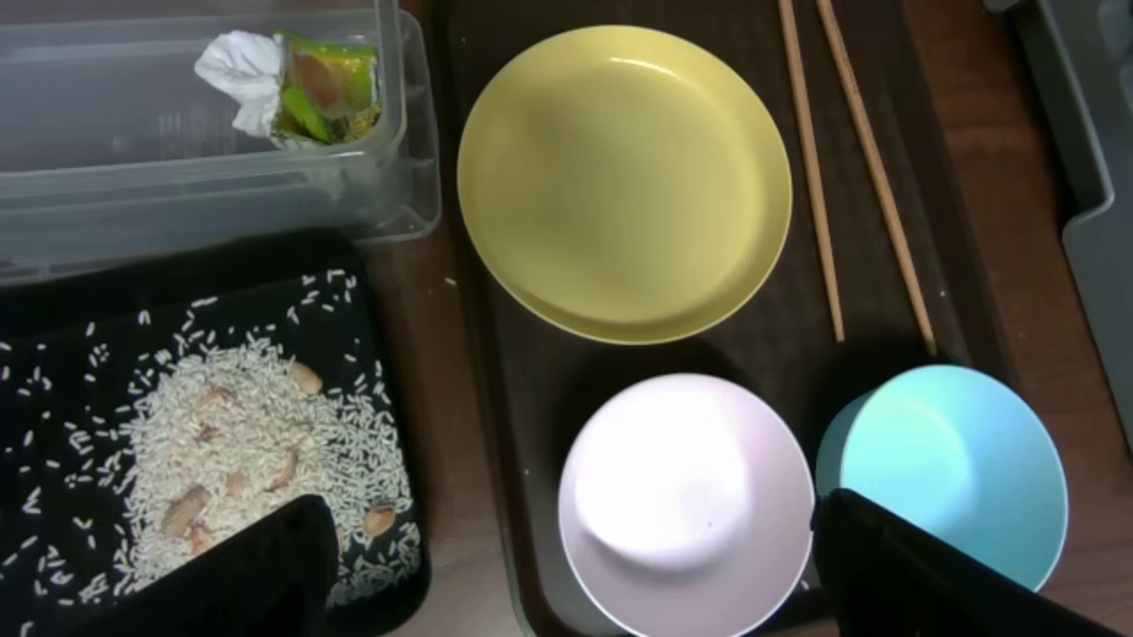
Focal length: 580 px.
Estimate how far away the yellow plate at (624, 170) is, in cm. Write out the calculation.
True size ≈ 18.1 cm
Edge pixels: (459, 184), (790, 184)
Apparent size = 790 - 459 = 331 px
Distance from the camera = focal length × true size / apparent size = 580 × 18.1 / 331 = 31.7 cm
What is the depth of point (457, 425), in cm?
29.6
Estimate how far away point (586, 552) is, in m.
0.28
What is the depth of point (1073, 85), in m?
0.34
